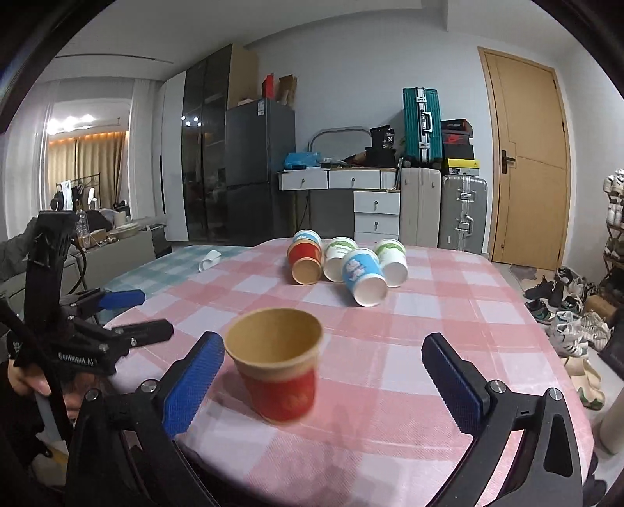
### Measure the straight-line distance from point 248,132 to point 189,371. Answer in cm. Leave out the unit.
260.3

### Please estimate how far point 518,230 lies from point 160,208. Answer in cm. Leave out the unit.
523.5

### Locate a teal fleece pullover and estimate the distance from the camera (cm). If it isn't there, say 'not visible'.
not visible

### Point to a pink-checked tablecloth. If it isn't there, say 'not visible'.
410,324

